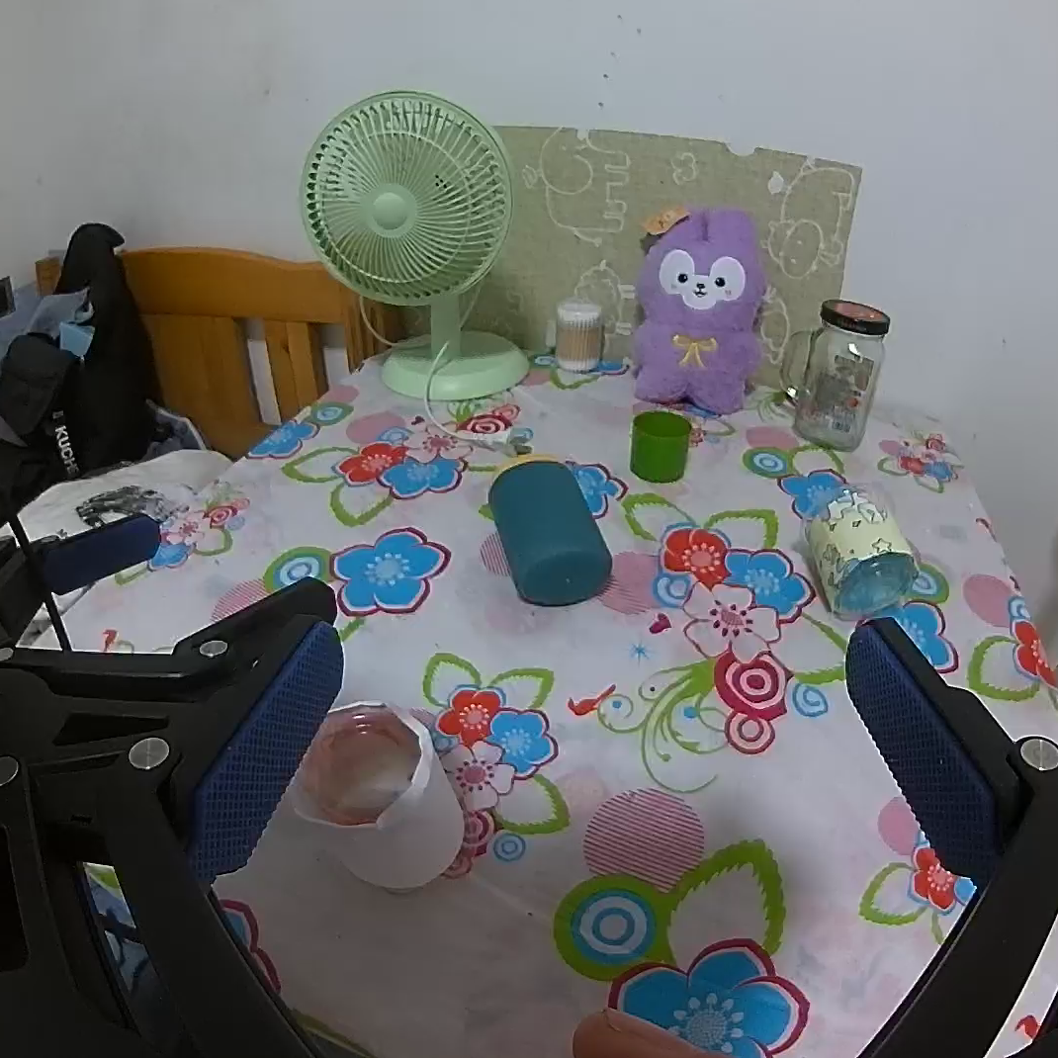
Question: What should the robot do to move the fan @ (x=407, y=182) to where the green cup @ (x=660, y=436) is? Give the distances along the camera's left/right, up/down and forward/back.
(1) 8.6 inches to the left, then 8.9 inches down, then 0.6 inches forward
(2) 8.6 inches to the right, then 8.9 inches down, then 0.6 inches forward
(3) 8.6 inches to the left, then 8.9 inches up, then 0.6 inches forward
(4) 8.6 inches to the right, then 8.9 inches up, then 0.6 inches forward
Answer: (2)

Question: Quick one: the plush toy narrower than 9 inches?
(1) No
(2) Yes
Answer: (2)

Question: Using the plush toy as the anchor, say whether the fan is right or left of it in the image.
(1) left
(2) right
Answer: (1)

